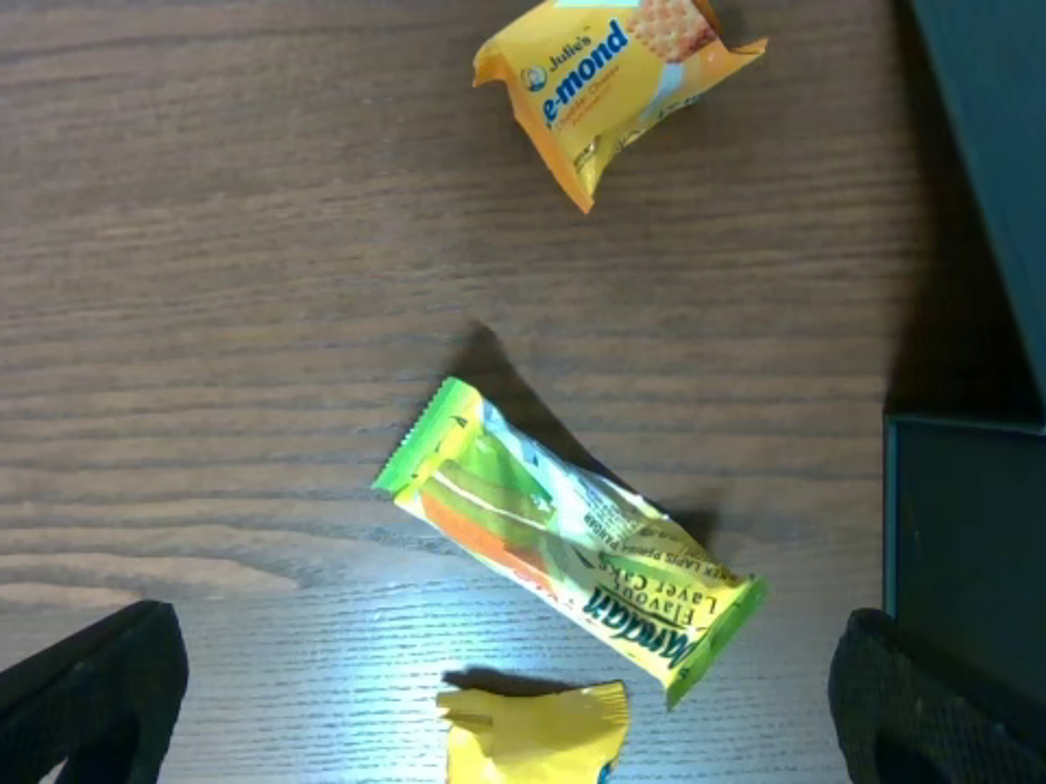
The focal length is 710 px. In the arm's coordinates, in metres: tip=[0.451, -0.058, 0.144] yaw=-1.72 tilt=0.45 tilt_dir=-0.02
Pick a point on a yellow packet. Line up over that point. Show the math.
Yellow packet: at (524, 739)
Spot straight below the gripper: (524, 500)
Offset right in the image ≈ 0.000 m
Offset up in the image ≈ -0.079 m
Image right, in the arm's axes = (cos(yaw), sin(yaw)) = (cos(-1.72), sin(-1.72)) = (-0.149, -0.989)
Image up, in the arm's axes = (-sin(yaw), cos(yaw)) = (0.989, -0.149)
Move = offset right × image right + offset up × image up = 0.000 × (-0.149, -0.989) + (-0.079) × (0.989, -0.149) = (-0.078, 0.012) m
Goal = tip + move = (0.451, -0.058) + (-0.078, 0.012) = (0.373, -0.046) m
Distance to move = √((-0.078)² + 0.012²) = 0.079 m
Lined up to begin with (within 0.02 m)? 0.079 ≥ 0.02, so no
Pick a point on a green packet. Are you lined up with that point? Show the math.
Green packet: at (572, 534)
Spot straight below the gripper: (524, 500)
Offset right in the image ≈ 0.015 m
Offset up in the image ≈ -0.011 m
Image right, in the arm's axes = (cos(yaw), sin(yaw)) = (cos(-1.72), sin(-1.72)) = (-0.149, -0.989)
Image up, in the arm's axes = (-sin(yaw), cos(yaw)) = (0.989, -0.149)
Move = offset right × image right + offset up × image up = 0.015 × (-0.149, -0.989) + (-0.011) × (0.989, -0.149) = (-0.013, -0.013) m
Goal = tip + move = (0.451, -0.058) + (-0.013, -0.013) = (0.438, -0.071) m
Distance to move = √((-0.013)² + (-0.013)²) = 0.018 m
Lined up (within 0.02 m)? 0.018 < 0.02, so yes
